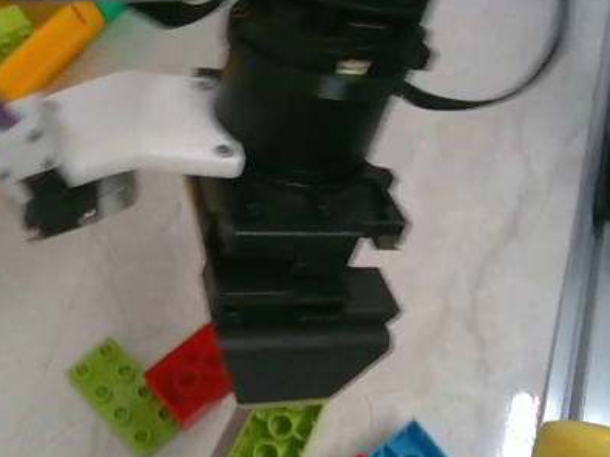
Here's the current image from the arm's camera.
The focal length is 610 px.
After a quarter turn to the left, which edge would the lime green brick at (x=110, y=379) be closer to, the top or bottom?
Answer: Bottom.
Assuming grippers parked at each side edge of the image and the closer one picks things up, will the left gripper pick up the lime green brick at (x=110, y=379)?
Answer: Yes.
